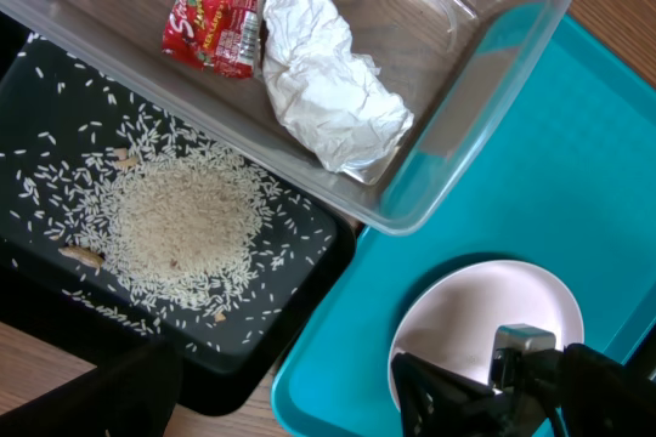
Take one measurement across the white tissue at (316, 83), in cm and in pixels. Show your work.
Actual span: about 6.6 cm
Edge pixels: (276, 113), (358, 54)
Span in pixels = sqrt((358 - 276)^2 + (113 - 54)^2) = 101 px
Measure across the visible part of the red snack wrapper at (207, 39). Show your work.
Actual span: about 5.9 cm
Edge pixels: (163, 39), (258, 39)
Span in pixels = 258 - 163 = 95 px
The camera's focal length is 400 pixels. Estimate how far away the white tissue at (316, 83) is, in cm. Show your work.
Distance = focal length * actual span / span in pixels = 400 * 6.6 / 101 = 26.1 cm
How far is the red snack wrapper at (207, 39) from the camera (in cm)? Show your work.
Distance = focal length * actual span / span in pixels = 400 * 5.9 / 95 = 24.8 cm
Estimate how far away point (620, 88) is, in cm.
33.3
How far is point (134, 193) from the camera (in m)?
0.286
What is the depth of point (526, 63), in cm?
21.9
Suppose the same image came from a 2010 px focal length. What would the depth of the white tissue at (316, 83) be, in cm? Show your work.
Distance = focal length * actual span / span in pixels = 2010 * 6.6 / 101 = 131.3 cm
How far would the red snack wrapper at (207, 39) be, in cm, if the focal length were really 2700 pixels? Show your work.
Distance = focal length * actual span / span in pixels = 2700 * 5.9 / 95 = 167.7 cm
